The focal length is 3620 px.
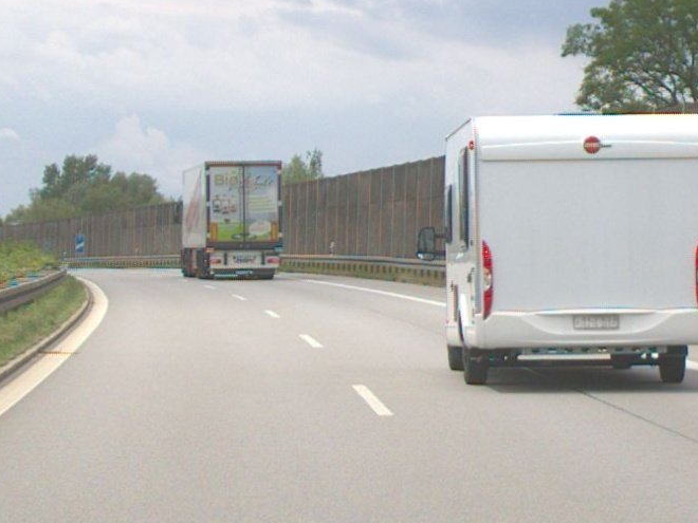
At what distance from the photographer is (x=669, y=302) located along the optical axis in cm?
3337

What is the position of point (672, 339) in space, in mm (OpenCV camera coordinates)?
(2966, 711, 33279)

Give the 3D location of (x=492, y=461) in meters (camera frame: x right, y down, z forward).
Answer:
(0.94, 1.30, 23.69)

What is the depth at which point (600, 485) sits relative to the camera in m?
21.4

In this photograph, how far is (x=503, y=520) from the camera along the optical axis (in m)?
19.0

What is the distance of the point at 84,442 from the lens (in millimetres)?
26385

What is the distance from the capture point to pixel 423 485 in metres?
21.5

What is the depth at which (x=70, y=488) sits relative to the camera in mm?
21570

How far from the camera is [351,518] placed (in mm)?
19261

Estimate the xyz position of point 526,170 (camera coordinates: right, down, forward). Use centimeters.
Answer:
(163, -83, 3331)

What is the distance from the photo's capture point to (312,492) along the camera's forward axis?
21072 mm

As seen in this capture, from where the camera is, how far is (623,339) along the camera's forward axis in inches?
1310
